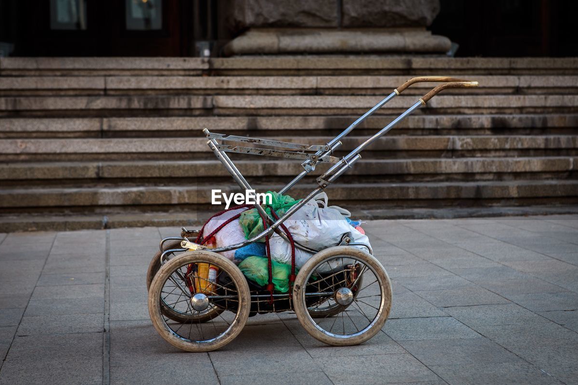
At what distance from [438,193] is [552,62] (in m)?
3.54

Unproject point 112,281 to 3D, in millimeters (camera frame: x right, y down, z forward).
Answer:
(-1443, 730, 6227)

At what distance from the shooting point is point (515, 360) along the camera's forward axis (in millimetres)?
4221

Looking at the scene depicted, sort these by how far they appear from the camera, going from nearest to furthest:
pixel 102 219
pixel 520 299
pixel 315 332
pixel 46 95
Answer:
1. pixel 315 332
2. pixel 520 299
3. pixel 102 219
4. pixel 46 95

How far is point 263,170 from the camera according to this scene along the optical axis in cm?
979

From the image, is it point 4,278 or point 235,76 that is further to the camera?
point 235,76

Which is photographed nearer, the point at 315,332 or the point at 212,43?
the point at 315,332

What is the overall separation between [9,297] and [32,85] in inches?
214

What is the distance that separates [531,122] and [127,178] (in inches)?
225

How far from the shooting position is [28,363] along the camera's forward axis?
4.26 m

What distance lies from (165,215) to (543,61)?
21.1 feet

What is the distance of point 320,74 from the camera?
37.3 ft

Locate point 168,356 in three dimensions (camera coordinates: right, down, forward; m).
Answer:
(-0.70, 0.95, 4.40)

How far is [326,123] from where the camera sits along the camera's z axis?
10.5 metres

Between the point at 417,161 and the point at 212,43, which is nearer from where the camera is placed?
the point at 417,161

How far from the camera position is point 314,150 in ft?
15.3

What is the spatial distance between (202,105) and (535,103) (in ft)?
15.9

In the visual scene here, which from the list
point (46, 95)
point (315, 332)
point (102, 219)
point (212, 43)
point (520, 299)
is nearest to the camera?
point (315, 332)

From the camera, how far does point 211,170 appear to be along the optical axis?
31.9 ft

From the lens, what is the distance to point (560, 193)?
10101 millimetres

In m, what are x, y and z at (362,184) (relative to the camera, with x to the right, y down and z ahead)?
(0.96, -0.10, 9.97)

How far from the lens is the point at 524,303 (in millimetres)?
5444

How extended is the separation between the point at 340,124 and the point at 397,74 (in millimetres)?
1584
